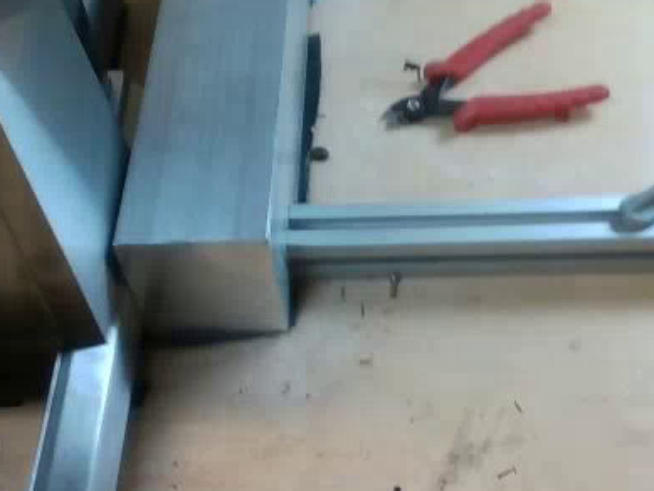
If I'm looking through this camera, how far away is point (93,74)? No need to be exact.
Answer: 20in
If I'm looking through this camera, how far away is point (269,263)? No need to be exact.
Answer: 20in
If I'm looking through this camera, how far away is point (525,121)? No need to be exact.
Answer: 25in
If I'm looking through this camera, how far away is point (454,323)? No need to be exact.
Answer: 22in
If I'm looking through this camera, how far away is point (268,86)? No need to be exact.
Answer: 22in
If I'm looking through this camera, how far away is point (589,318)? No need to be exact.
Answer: 21in
